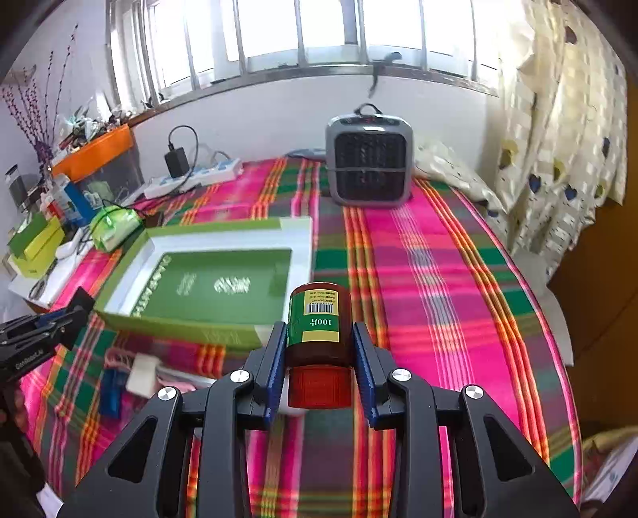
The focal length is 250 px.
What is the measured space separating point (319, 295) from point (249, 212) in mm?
289

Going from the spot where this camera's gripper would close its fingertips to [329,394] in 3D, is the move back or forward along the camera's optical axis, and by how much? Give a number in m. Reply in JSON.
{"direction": "back", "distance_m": 0.042}

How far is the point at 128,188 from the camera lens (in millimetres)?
540

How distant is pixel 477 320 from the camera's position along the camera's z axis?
0.196 m

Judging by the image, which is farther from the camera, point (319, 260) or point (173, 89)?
point (173, 89)

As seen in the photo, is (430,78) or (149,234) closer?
(149,234)

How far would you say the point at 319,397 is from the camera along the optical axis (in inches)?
3.41

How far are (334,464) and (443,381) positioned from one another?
0.344 ft

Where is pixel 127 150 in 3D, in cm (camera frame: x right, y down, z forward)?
(-55.0, -33.9, 49.2)

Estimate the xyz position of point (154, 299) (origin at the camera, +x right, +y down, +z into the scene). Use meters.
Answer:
(-0.190, 0.037, 0.240)

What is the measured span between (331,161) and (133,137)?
0.650m

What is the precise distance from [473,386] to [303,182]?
1.376 ft

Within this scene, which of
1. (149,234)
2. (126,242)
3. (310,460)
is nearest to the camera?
(310,460)

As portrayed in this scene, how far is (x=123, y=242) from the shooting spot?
1.155ft

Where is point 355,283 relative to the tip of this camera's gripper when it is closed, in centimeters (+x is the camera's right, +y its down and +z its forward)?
(3.7, -2.0, 11.6)

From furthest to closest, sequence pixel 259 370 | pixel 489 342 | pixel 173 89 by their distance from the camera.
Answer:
pixel 173 89, pixel 489 342, pixel 259 370

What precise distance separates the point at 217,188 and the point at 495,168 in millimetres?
702

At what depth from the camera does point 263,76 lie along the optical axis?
425 millimetres

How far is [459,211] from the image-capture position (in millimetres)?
331

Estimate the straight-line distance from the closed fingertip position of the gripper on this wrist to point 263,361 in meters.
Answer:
0.049

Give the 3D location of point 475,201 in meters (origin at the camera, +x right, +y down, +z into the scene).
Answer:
(0.314, -0.130, 0.400)

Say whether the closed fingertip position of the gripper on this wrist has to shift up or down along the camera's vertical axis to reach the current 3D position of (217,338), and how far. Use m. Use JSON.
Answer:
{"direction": "down", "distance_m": 0.024}

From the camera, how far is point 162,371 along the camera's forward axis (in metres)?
0.167

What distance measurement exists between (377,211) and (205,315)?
0.860 feet

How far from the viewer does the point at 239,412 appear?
6.2 cm

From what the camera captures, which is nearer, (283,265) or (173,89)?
(283,265)

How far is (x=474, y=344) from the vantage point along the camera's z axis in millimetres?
179
